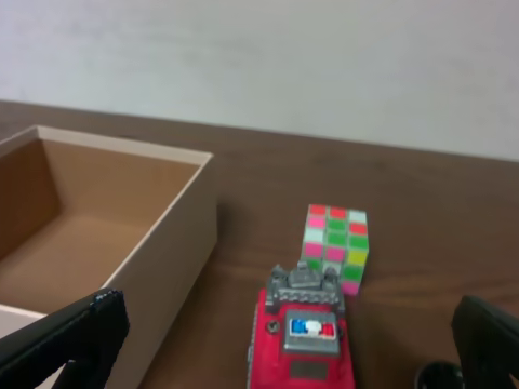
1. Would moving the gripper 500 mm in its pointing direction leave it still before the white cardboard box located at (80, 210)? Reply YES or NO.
NO.
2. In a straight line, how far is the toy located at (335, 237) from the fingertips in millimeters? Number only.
209
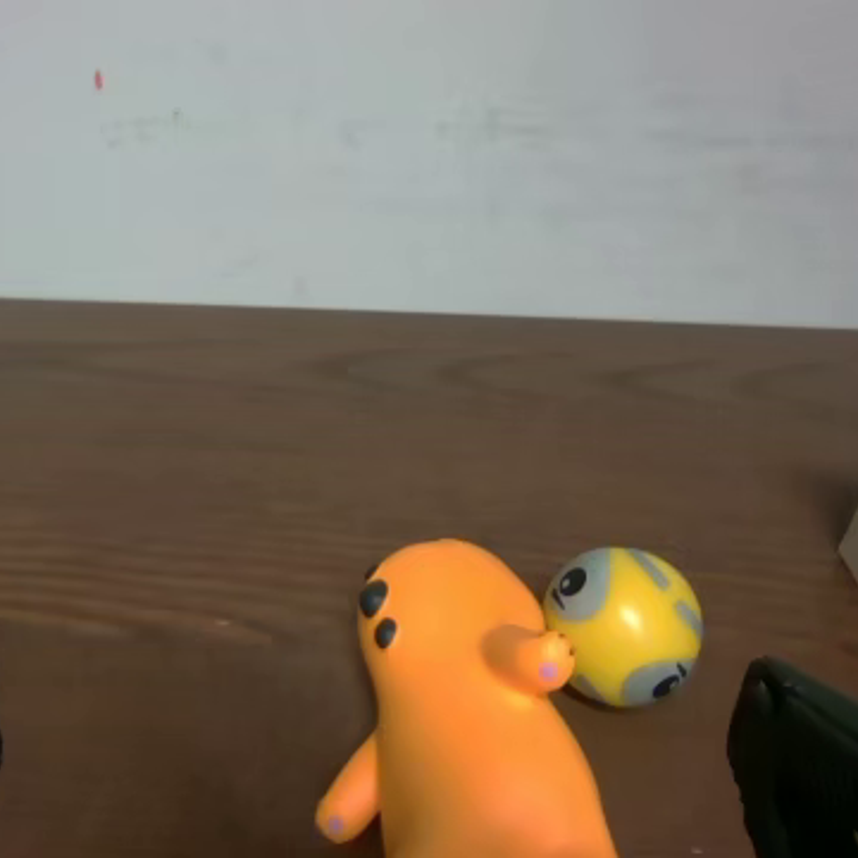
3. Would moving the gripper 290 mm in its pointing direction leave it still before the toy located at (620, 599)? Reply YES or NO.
NO.
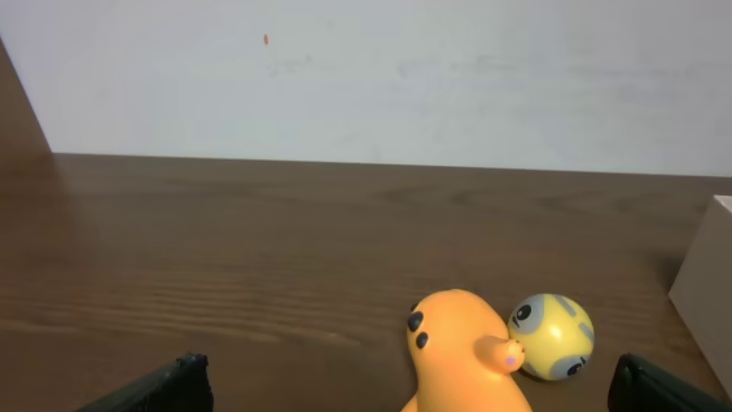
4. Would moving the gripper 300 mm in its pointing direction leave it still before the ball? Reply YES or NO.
NO.
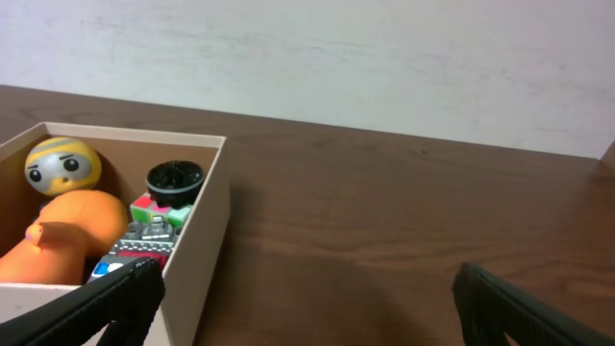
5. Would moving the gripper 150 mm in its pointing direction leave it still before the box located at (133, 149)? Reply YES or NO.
YES.
